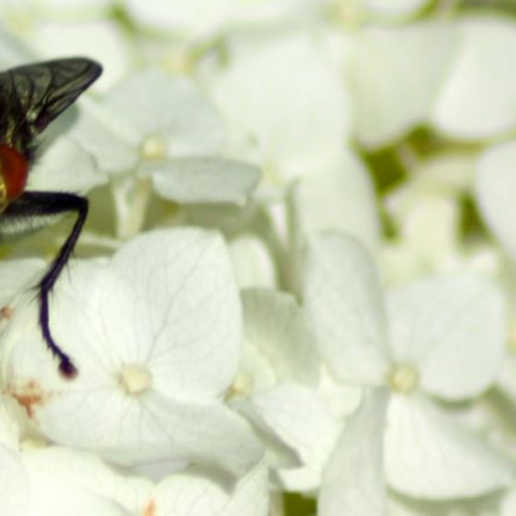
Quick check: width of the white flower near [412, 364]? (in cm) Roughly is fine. 1 centimetre
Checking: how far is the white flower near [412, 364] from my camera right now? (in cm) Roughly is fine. 8 centimetres
